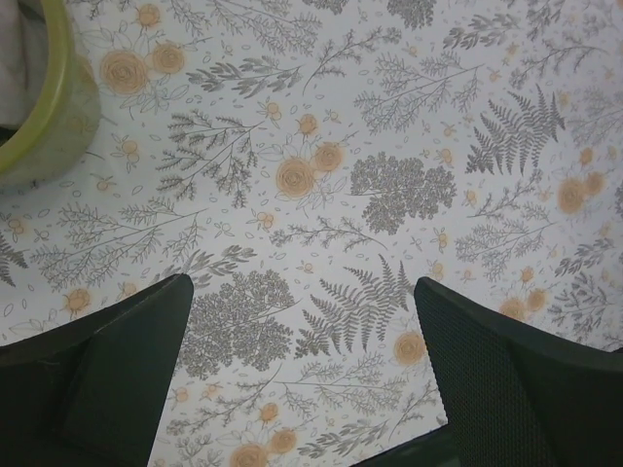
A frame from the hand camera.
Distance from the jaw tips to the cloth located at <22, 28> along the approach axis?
18.9 centimetres
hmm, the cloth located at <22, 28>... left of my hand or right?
Left
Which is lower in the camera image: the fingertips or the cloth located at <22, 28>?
The fingertips
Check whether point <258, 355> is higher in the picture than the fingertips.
No
